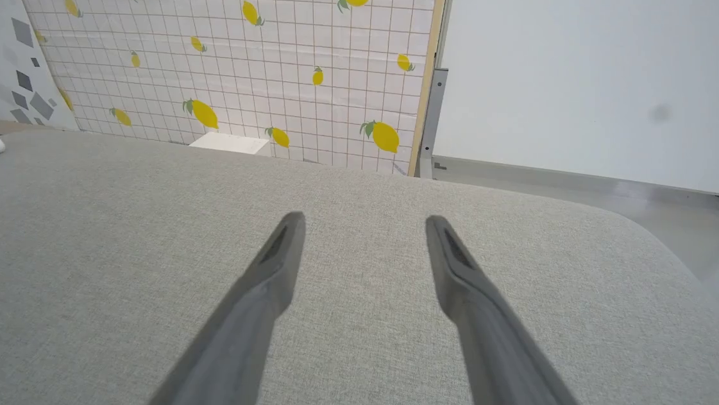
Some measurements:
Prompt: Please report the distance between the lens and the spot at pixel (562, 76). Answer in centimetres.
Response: 91.2cm

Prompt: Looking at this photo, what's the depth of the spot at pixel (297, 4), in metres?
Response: 0.780m

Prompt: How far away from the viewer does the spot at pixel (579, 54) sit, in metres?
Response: 0.870m

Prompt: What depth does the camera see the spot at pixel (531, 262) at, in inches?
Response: 12.4in

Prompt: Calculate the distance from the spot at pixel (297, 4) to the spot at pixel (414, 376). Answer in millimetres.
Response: 859mm

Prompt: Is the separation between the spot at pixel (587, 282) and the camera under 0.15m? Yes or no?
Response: no

